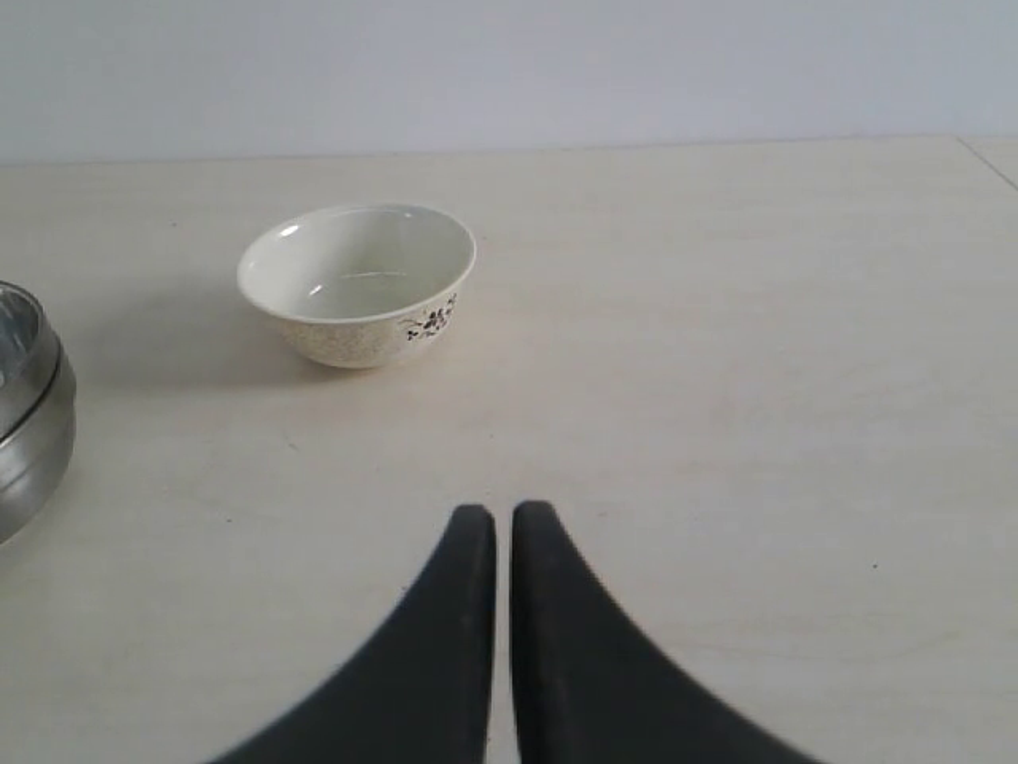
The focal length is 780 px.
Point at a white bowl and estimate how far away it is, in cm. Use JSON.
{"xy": [358, 285], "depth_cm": 47.1}
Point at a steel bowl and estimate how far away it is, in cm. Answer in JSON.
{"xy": [29, 346], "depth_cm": 33.0}
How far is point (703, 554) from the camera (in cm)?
32.3
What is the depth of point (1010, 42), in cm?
62.9
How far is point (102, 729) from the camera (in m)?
0.27
